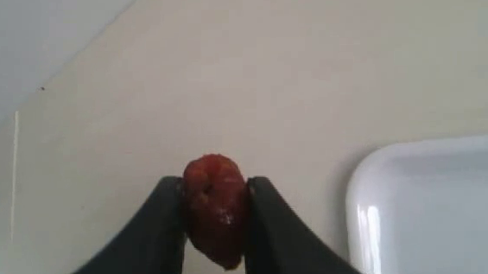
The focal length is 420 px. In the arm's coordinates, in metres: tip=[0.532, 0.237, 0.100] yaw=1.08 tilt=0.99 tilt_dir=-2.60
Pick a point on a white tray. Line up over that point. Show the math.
White tray: pixel (419, 197)
Where the gripper would land: (419, 177)
Error right in the image ≈ -0.001 m
Error up in the image ≈ -0.009 m
Image right, in the arm's axes = (cos(yaw), sin(yaw)) = (cos(1.08), sin(1.08)) = (0.471, 0.882)
Image up, in the arm's axes = (-sin(yaw), cos(yaw)) = (-0.882, 0.471)
Move = error right · image right + error up · image up = -0.001 · (0.471, 0.882) + (-0.009) · (-0.882, 0.471) = (0.007, -0.005) m
Goal = tip + move = (0.532, 0.237) + (0.007, -0.005) = (0.539, 0.232) m
Distance to move = √(0.007² + (-0.005)²) = 0.009 m
Lined up already (within 0.02 m)? 0.009 < 0.02, so yes
